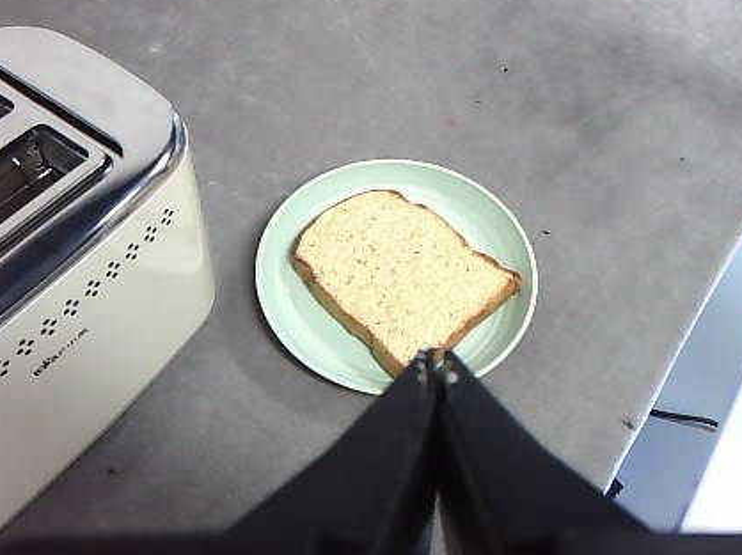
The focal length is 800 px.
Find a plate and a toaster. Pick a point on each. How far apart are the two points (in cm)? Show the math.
Plate: pixel (313, 337), depth ≈ 54.9 cm
Toaster: pixel (41, 284), depth ≈ 36.2 cm
Difference in the image plane ≈ 10.7 cm
Depth difference = 54.9 - 36.2 = 18.7 cm
Distance = √(difference in the image plane² + depth difference²) = √(10.7² + 18.7²) = 21.5 cm
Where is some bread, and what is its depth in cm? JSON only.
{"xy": [393, 272], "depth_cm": 58.1}
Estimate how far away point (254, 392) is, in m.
0.53
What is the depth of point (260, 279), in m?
0.56
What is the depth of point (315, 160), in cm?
65.9
